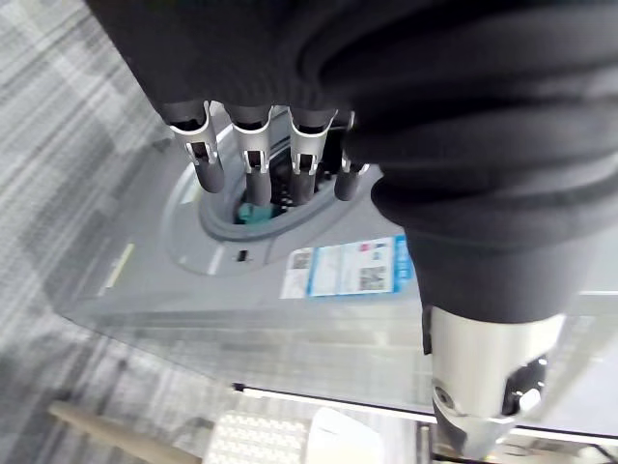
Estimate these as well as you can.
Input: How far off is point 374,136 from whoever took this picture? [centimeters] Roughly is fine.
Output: About 7 cm
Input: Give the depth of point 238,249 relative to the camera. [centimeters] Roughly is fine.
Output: About 46 cm
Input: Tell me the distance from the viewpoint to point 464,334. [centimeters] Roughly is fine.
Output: About 11 cm
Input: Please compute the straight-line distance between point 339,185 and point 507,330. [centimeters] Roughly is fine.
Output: About 11 cm
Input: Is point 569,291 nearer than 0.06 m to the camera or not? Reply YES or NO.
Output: NO
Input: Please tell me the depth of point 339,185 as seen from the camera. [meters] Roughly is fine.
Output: About 0.17 m
